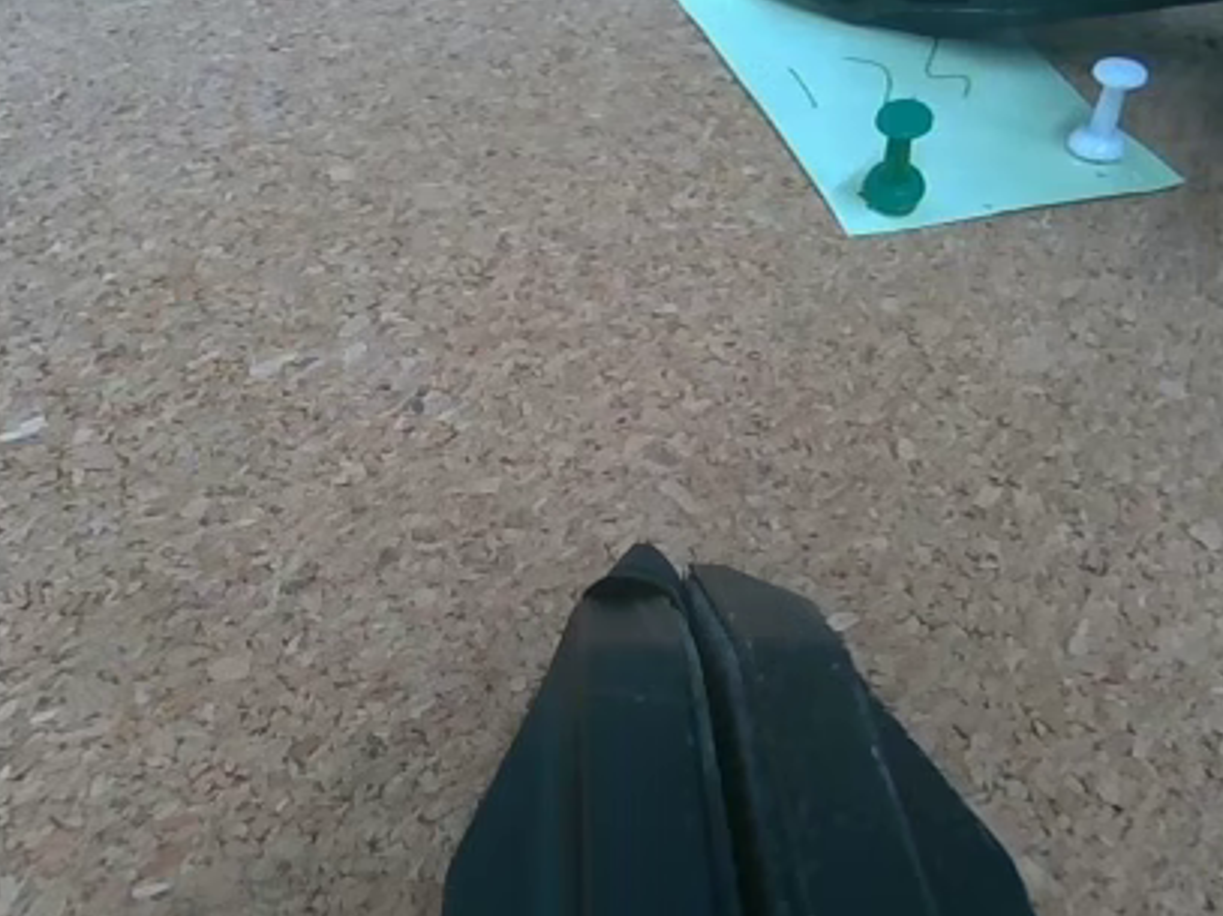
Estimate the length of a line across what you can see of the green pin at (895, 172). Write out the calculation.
Real span ≈ 1.6 cm
Edges: (886, 215), (911, 101)
Span in pixels = √((911 - 886)² + (215 - 101)²) = 117 px
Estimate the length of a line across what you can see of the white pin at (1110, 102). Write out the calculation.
Real span ≈ 1.4 cm
Edges: (1092, 159), (1125, 59)
Span in pixels = √((1125 - 1092)² + (159 - 59)²) = 105 px
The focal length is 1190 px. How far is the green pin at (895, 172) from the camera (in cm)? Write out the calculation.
Depth = focal length · real span / span in pixels = 1190 · 1.6 / 117 = 16.3 cm
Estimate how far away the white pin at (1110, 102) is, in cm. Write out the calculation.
Depth = focal length · real span / span in pixels = 1190 · 1.4 / 105 = 15.9 cm
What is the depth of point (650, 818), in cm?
6.4
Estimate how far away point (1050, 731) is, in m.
0.102
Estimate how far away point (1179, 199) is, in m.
0.158
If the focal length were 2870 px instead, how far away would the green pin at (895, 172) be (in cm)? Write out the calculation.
Depth = focal length · real span / span in pixels = 2870 · 1.6 / 117 = 39.2 cm
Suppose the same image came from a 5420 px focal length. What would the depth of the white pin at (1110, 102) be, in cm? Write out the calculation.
Depth = focal length · real span / span in pixels = 5420 · 1.4 / 105 = 72.3 cm
